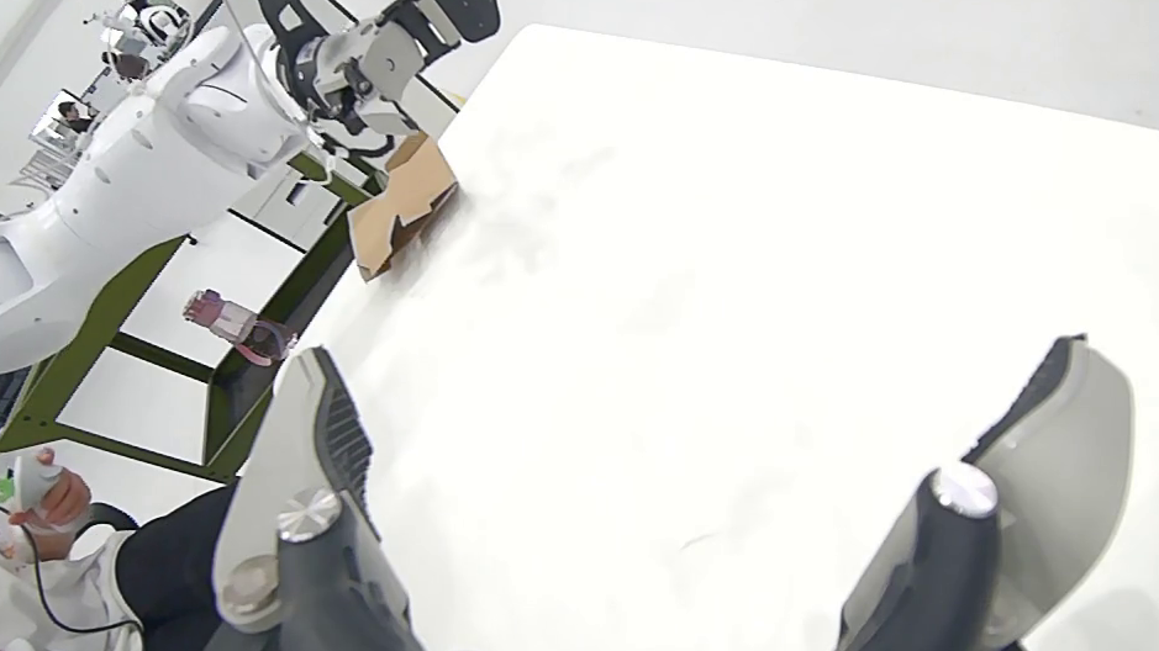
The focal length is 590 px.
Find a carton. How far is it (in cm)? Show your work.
Pixel: (386, 222)
Opposite edges: (356, 261), (439, 150)
Apparent size = sqrt((439 - 356)^2 + (261 - 150)^2) = 139 px
Actual size ≈ 16.4 cm
Depth = focal length * actual size / apparent size = 590 * 16.4 / 139 = 69.6 cm
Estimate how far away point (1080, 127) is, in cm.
28.7
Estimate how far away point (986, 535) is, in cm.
7.4
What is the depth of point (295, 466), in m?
0.092
